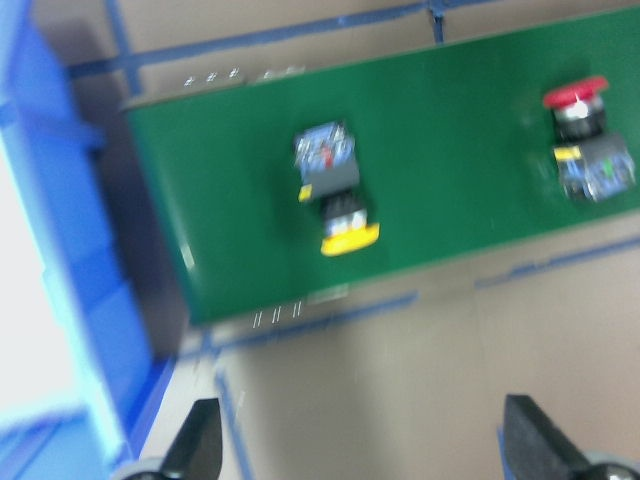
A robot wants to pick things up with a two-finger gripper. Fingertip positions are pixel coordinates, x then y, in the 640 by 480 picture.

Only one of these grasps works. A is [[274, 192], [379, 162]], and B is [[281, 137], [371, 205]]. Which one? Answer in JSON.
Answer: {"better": "A", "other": "slips"}

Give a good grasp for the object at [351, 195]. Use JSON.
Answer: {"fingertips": [[279, 211], [383, 172]]}

